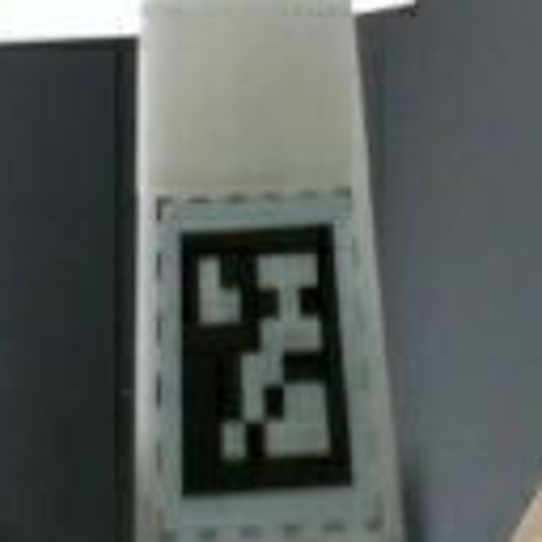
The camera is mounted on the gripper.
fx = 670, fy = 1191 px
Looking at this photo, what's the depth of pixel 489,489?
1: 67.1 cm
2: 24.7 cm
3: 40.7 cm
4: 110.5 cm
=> 3
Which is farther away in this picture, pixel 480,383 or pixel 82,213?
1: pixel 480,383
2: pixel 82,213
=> 1
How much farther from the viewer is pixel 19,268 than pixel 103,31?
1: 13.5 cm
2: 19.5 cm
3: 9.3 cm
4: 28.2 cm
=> 3
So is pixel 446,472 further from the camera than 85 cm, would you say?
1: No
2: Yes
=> 1
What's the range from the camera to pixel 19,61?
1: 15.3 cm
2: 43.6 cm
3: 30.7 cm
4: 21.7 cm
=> 4
